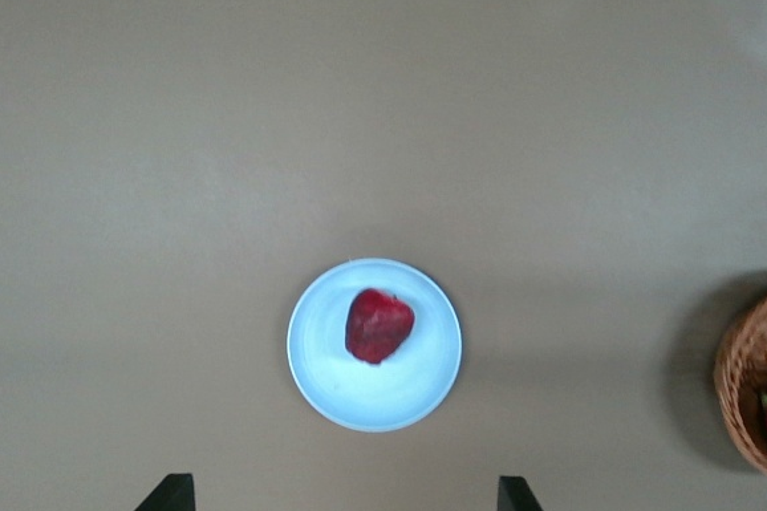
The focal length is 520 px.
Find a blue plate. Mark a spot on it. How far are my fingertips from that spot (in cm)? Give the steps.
Where the fingertips would meet: pixel (346, 506), depth ≈ 16.4 cm
Blue plate: pixel (361, 396), depth ≈ 61.6 cm
Ahead = object depth - fingertip depth = 61.6 - 16.4 = 45.2 cm
Right of the fingertips ≈ -1.0 cm
Down from the fingertips ≈ 3.8 cm
Total distance = √(ahead² + right² + down²) = √(45.2² + (-1.0)² + 3.8²) = 45.4 cm
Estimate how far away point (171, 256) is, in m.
0.601
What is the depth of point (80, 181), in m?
0.590
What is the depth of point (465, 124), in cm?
57.9
